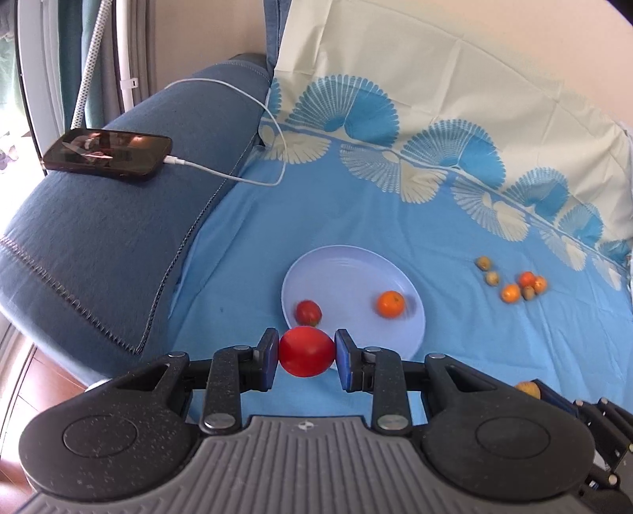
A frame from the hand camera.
Prompt: Estimate the camera's range to the spot at pixel <231, 247>.
Response: About 16.5 inches.

Prompt: Estimate the camera's range to the spot at pixel <264, 119>.
Response: About 23.3 inches.

Prompt: Estimate the camera's range to the spot at pixel <379, 488>.
Response: About 1.6 inches.

Prompt: Estimate the camera's range to the spot at pixel <301, 118>.
Response: About 24.3 inches.

Prompt: Estimate the camera's range to the spot at pixel <465, 291>.
Response: About 17.8 inches.

Prompt: Estimate the camera's range to the spot at pixel <91, 192>.
Response: About 9.0 inches.

Prompt: What is the distance between the spot at pixel <91, 192> and the spot at pixel <379, 488>, measured point to point?
Response: They're about 12.5 inches apart.

